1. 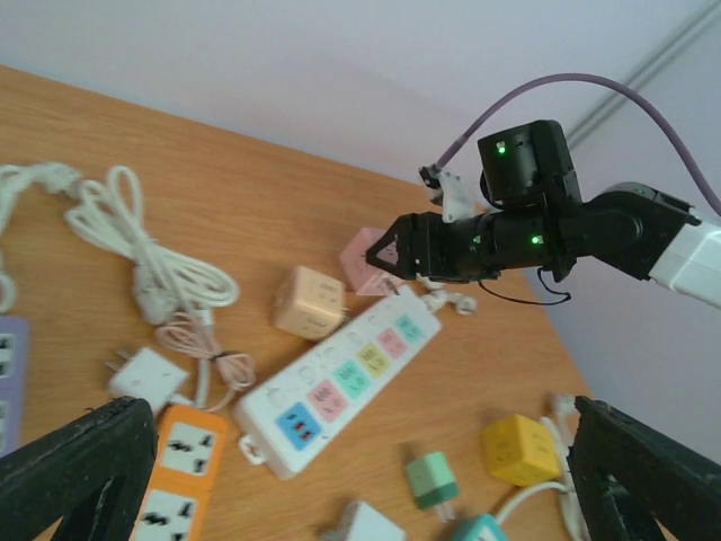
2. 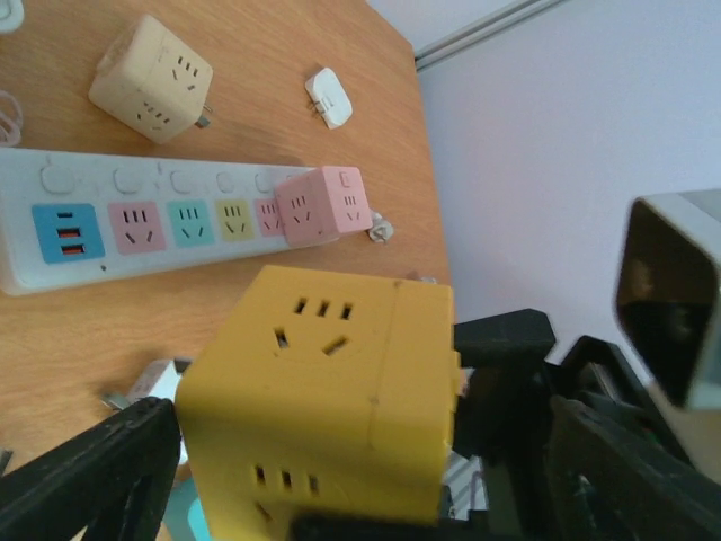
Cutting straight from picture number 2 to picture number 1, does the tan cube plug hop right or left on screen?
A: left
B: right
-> B
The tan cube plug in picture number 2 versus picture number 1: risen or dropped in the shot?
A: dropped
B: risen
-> B
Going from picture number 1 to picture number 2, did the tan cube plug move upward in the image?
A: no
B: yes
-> B
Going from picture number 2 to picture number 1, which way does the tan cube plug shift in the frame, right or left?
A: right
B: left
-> A
